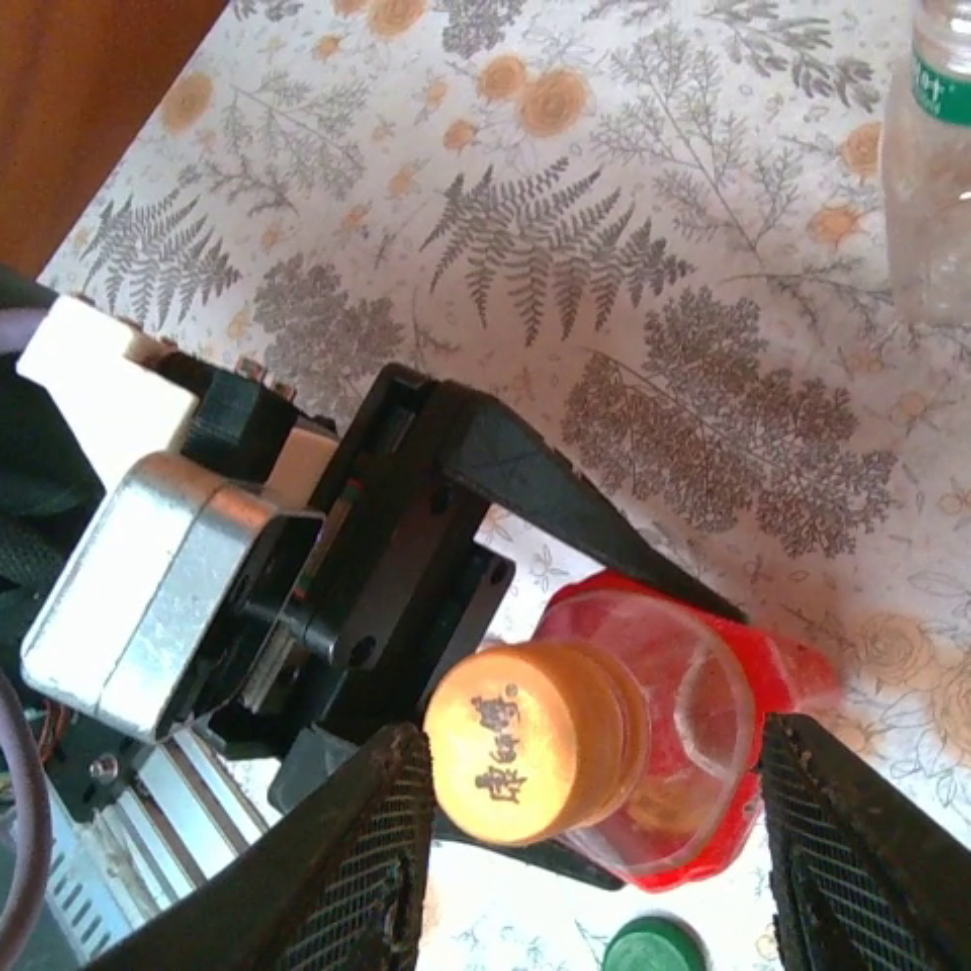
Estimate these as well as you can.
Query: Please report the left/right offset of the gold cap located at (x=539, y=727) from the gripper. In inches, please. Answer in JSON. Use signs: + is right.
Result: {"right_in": -0.3}
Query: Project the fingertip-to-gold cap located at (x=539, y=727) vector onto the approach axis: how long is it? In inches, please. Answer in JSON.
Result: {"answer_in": 0.6}
